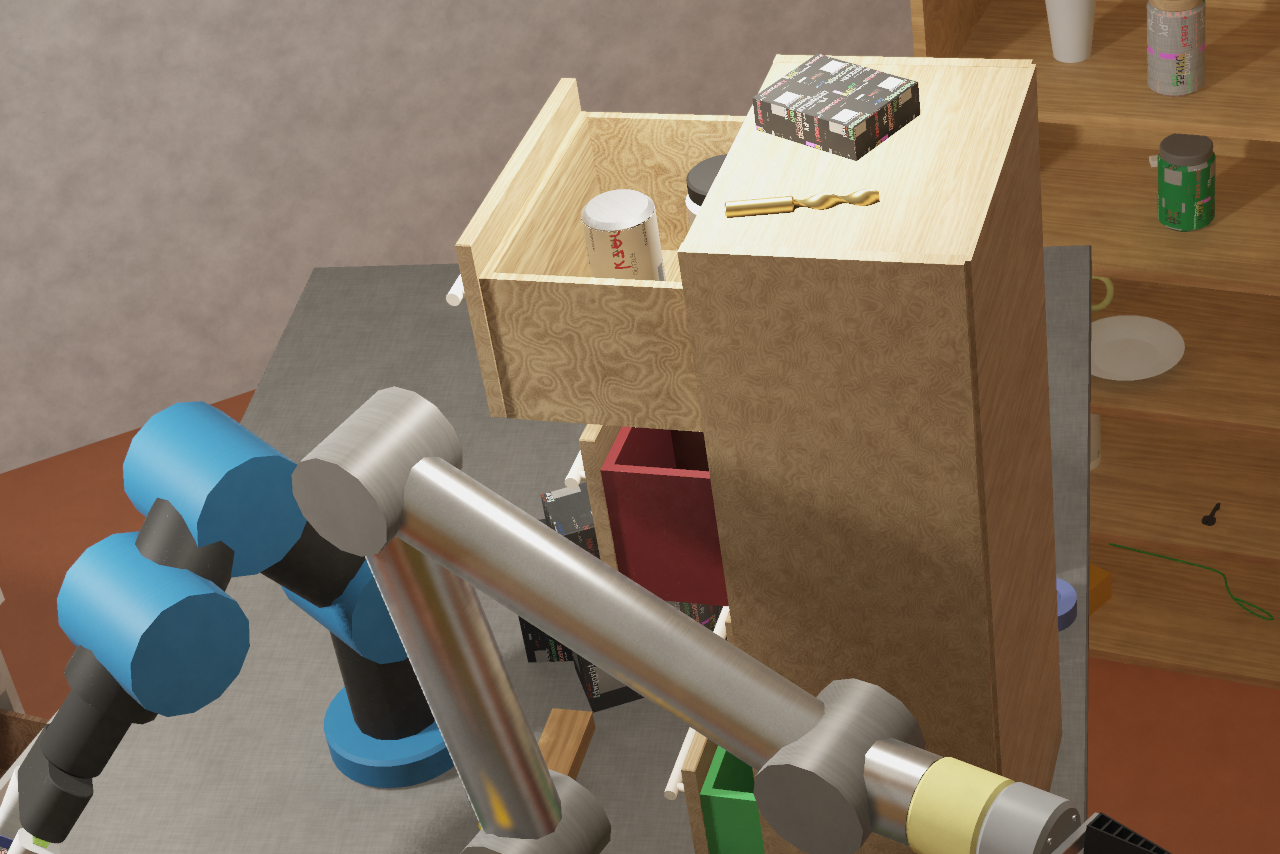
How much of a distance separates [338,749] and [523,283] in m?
0.674

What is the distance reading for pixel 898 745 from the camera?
158.1cm

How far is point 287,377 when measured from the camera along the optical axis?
2741mm

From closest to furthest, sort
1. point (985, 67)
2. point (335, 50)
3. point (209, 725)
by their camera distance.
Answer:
point (985, 67), point (209, 725), point (335, 50)

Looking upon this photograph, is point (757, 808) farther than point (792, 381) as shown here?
Yes

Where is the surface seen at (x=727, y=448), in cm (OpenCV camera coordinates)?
(6.1, 1.5, 167.3)

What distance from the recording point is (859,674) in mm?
1768

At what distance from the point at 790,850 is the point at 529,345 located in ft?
1.612

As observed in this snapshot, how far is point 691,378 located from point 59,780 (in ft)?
2.078

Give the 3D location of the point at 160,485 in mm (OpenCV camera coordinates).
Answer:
(-387, 47, 1927)

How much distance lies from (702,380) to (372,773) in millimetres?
684

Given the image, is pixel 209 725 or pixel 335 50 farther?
pixel 335 50

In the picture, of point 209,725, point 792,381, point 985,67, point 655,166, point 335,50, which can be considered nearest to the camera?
point 792,381

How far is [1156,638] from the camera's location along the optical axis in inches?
139.03

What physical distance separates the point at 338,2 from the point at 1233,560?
1.791 metres

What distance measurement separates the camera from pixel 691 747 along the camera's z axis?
193.0 centimetres

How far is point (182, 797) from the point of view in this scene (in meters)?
2.198

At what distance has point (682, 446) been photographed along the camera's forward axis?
1.835 m

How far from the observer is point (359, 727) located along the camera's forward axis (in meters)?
2.187

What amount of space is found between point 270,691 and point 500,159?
2193 millimetres

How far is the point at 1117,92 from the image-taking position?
3.033m

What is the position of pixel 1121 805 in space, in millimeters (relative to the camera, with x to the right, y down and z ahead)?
(664, 522, 3294)
